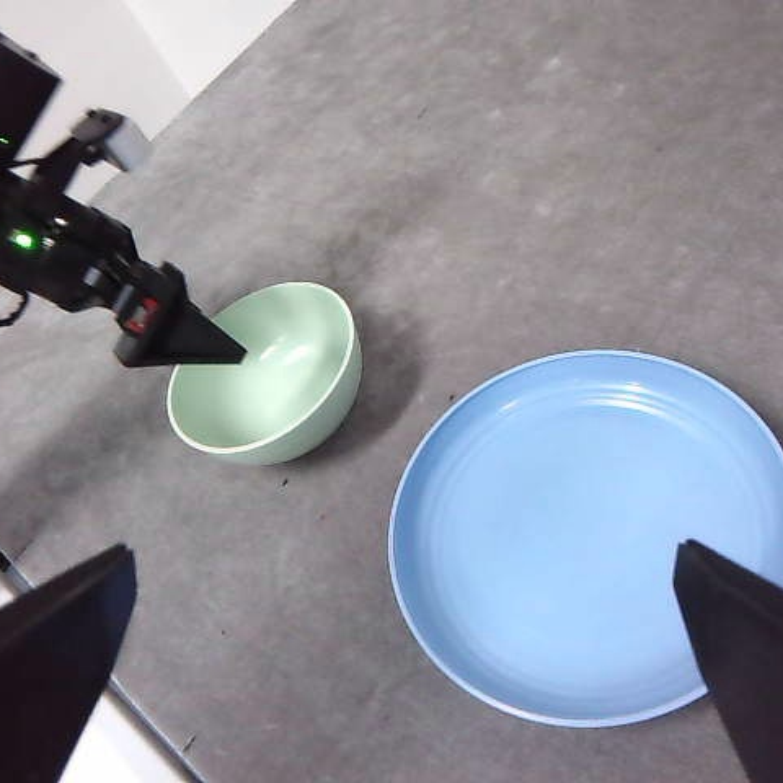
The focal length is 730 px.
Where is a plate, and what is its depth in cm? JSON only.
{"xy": [596, 530], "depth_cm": 37.7}
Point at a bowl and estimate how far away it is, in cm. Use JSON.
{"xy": [271, 376], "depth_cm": 52.7}
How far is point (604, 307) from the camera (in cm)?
46.2
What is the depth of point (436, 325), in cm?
50.6
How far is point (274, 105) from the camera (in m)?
0.772
